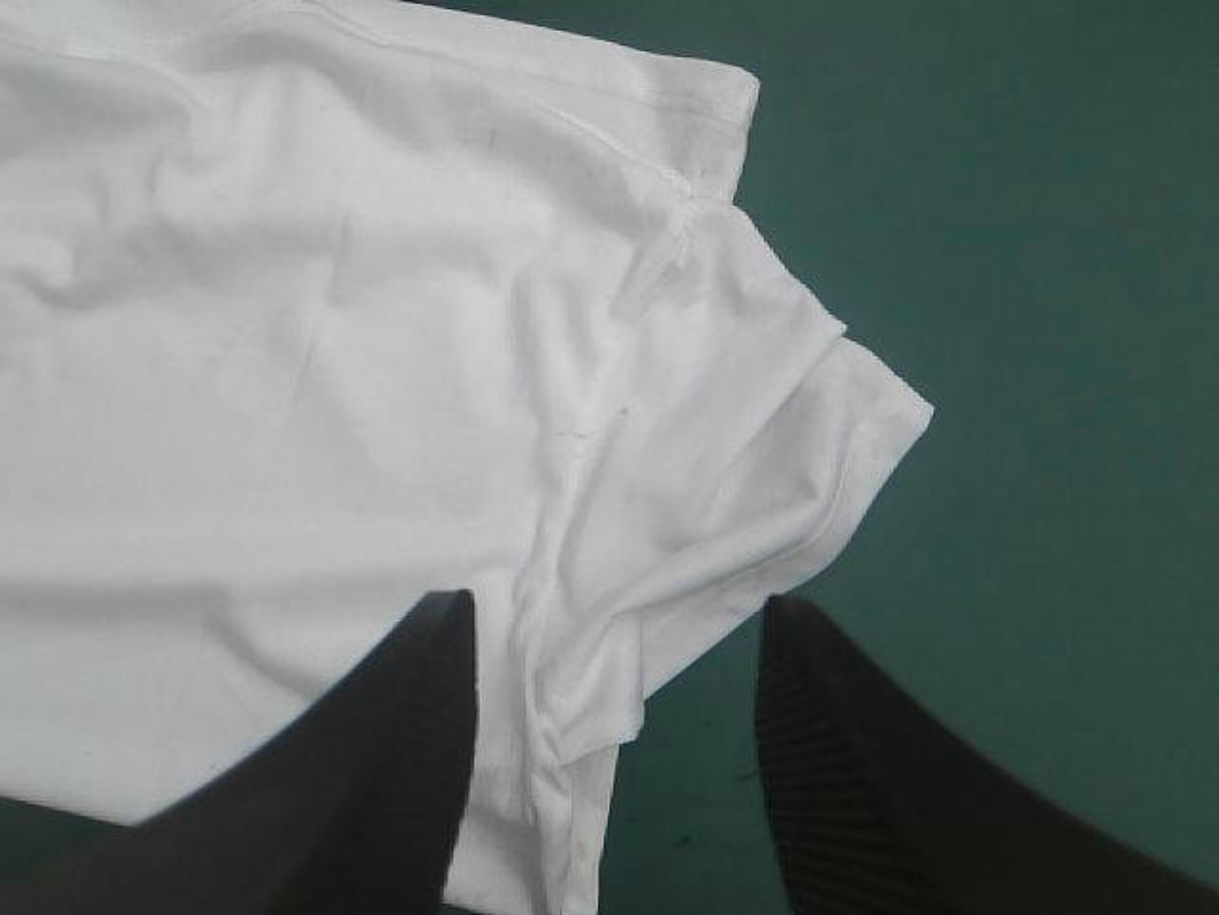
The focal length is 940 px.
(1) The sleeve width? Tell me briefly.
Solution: Close to 0.098 m.
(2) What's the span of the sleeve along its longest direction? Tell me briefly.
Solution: 0.190 m end to end.
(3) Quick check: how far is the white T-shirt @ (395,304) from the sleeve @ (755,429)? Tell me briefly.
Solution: Close to 0.151 m.
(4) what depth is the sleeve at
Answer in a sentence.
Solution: It's roughly 0.365 m from the lens.
